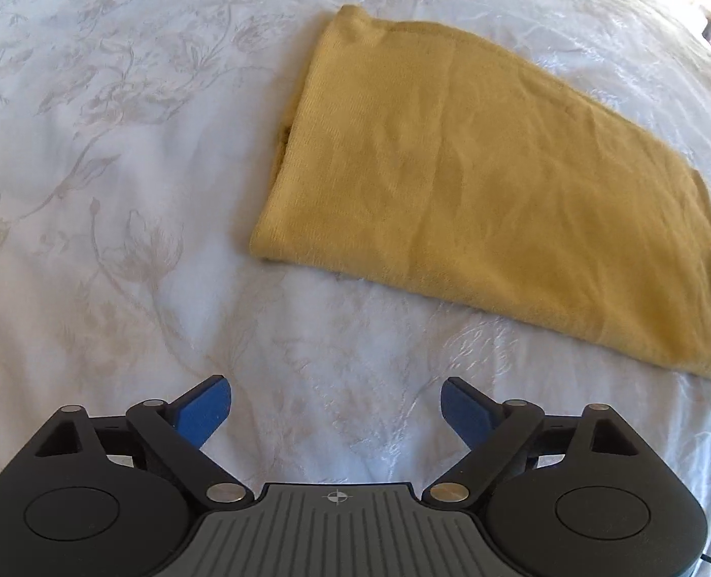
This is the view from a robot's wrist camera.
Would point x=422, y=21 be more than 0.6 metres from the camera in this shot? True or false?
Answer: False
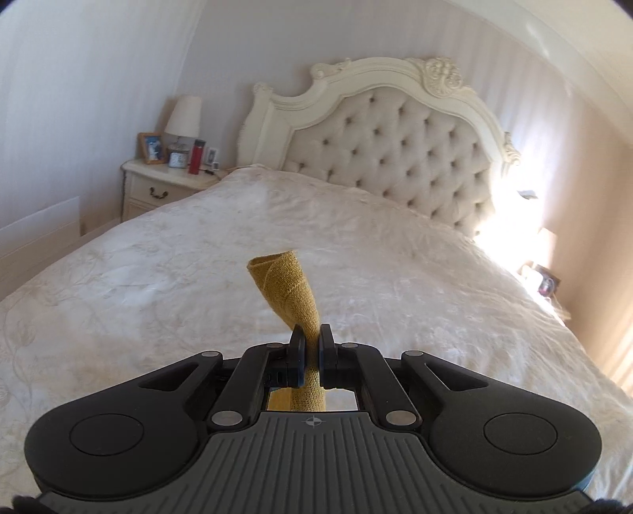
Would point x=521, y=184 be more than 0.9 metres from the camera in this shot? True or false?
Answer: True
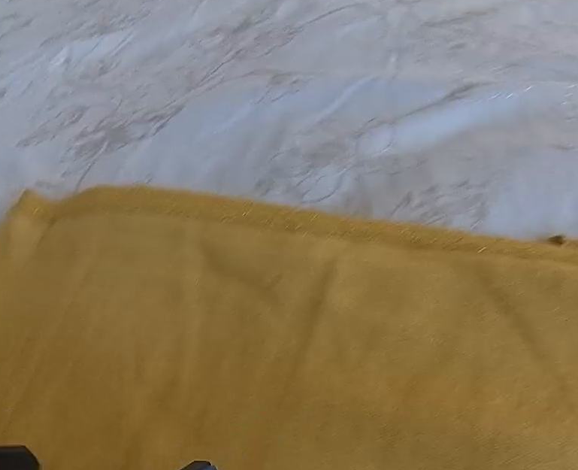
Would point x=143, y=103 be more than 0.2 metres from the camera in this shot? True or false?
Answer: True
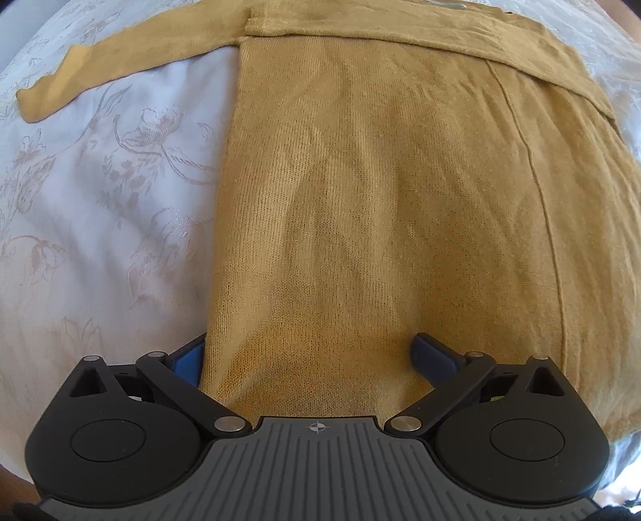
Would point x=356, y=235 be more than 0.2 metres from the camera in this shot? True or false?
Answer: False
